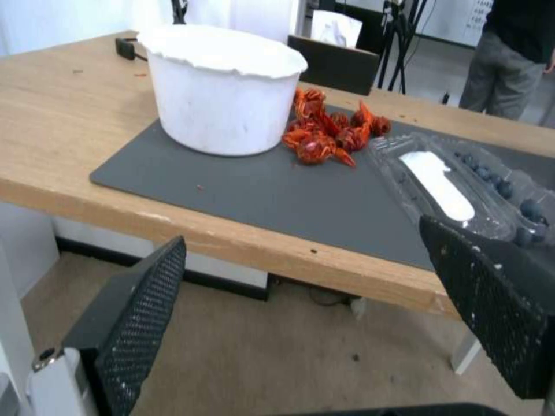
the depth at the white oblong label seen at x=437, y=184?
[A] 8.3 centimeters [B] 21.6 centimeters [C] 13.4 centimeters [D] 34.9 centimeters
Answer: D
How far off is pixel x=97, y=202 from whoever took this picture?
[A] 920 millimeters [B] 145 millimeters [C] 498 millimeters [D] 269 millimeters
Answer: D
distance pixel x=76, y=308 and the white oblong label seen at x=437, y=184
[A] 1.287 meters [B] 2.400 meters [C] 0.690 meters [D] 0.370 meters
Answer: A
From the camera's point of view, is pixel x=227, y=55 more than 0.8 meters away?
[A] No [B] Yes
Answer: A
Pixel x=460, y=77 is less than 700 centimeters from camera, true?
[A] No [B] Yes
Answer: B
